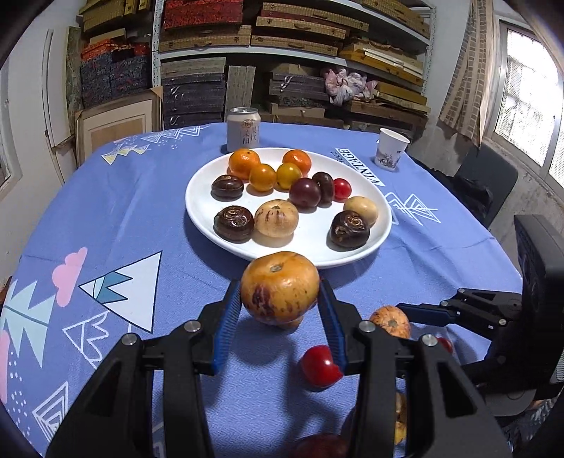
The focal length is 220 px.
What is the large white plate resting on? A blue patterned tablecloth
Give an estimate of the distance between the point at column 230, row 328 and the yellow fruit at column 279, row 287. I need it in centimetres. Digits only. 3
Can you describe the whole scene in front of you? A table with a blue patterned cloth holds a large white plate of round, fruit-like items, with a can and a white cup behind it. My black gripper is holding a brownish-orange round item in front of the plate, and another black robotic device is on the right. Shelves stacked with trays and boxes stand in the background, and there is a window on the right.
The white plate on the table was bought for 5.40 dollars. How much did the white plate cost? 5.40 dollars
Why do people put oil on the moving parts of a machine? Oil reduces friction, so the parts move smoothly and wear out more slowly.
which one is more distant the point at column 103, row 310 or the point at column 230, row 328 point at column 103, row 310
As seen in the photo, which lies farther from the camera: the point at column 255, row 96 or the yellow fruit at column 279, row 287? point at column 255, row 96
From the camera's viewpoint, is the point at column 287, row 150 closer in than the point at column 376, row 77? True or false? true
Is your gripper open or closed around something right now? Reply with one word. Closed
